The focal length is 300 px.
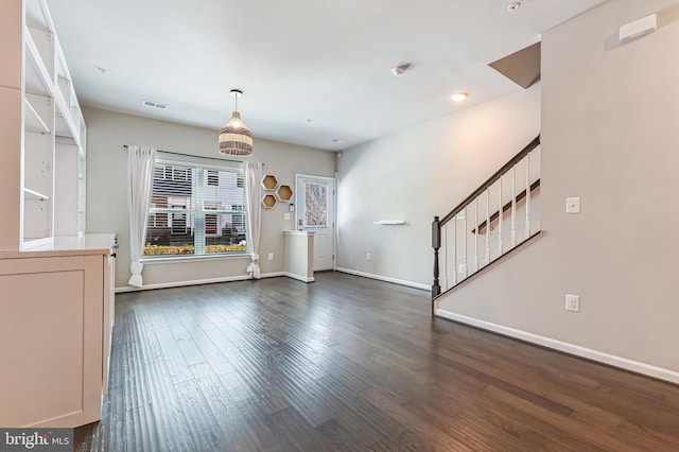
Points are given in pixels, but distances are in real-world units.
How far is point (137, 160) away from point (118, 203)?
71cm

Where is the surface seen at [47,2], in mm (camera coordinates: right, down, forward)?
(-2234, -1707, 2279)

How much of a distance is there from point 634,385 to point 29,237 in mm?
4364

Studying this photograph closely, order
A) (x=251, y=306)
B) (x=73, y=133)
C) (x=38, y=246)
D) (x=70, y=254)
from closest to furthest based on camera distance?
(x=70, y=254), (x=38, y=246), (x=73, y=133), (x=251, y=306)

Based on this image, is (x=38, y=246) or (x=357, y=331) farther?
(x=357, y=331)

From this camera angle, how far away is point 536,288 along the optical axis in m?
2.69

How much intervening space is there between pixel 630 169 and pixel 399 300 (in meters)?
2.84

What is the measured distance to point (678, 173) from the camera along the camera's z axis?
2.04m

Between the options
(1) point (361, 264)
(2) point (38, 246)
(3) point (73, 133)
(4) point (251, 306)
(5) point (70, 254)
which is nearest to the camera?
(5) point (70, 254)

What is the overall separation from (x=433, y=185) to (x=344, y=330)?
2.91 metres

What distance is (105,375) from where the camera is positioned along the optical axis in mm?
1837

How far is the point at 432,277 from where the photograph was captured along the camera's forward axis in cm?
486

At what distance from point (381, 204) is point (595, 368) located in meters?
4.05

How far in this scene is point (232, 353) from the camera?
253 centimetres

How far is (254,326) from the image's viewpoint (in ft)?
10.5

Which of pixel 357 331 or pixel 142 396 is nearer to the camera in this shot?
pixel 142 396

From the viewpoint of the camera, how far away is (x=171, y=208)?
16.7ft

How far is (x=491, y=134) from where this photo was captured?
411 centimetres

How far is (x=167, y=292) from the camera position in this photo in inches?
185

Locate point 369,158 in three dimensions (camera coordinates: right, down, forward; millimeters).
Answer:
(623, -1389, 6148)

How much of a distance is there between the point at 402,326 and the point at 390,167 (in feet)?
10.9

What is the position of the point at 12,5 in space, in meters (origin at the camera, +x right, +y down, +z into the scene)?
(-1.60, -1.08, 1.46)
